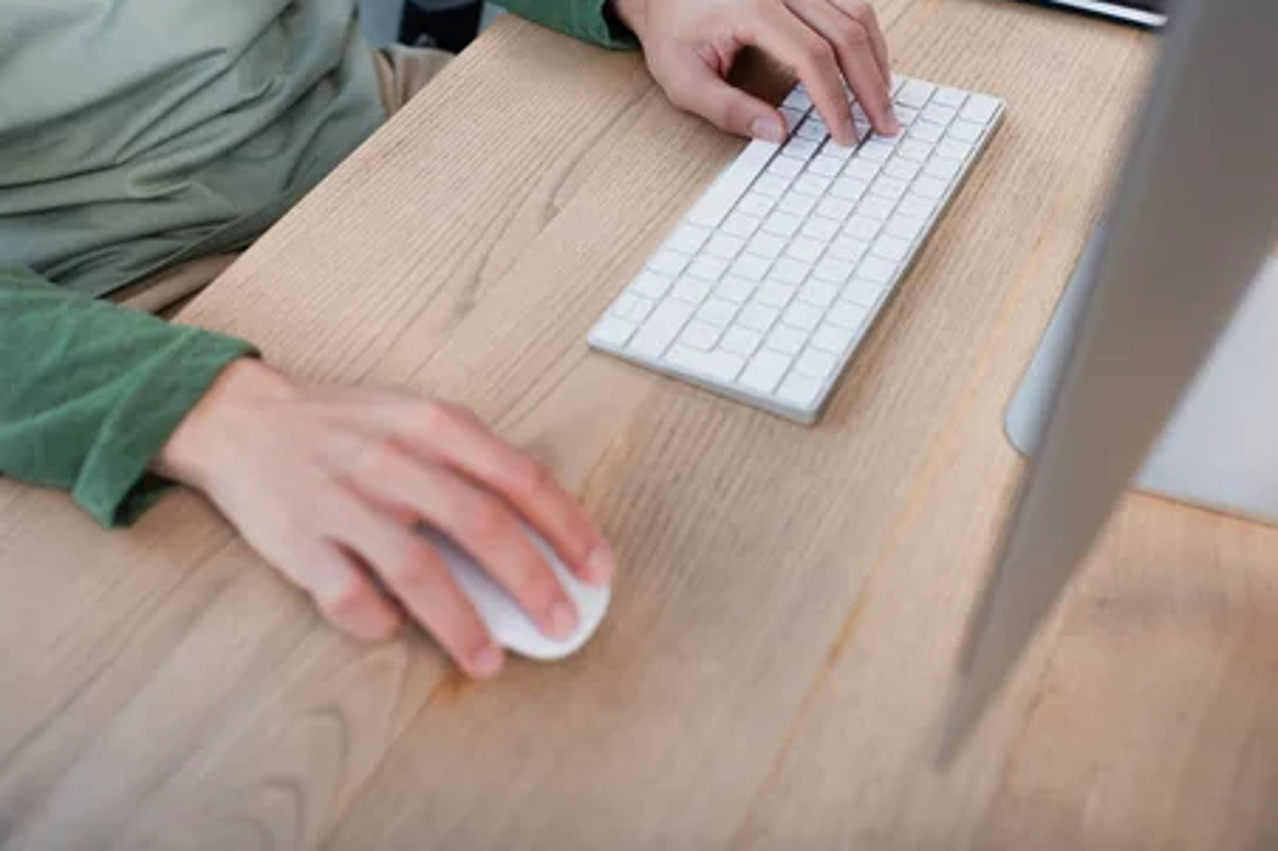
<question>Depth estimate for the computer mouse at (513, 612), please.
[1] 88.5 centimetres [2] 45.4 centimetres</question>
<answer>1</answer>
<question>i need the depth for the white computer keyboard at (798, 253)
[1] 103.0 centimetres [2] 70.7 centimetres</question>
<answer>1</answer>
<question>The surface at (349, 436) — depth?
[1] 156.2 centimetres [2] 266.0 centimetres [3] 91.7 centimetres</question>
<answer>3</answer>
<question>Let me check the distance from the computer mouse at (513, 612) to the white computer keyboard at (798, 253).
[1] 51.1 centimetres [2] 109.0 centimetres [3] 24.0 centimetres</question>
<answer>3</answer>
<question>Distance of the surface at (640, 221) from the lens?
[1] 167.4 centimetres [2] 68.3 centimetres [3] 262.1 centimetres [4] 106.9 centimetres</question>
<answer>4</answer>
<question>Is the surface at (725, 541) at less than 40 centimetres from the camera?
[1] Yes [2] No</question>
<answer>2</answer>
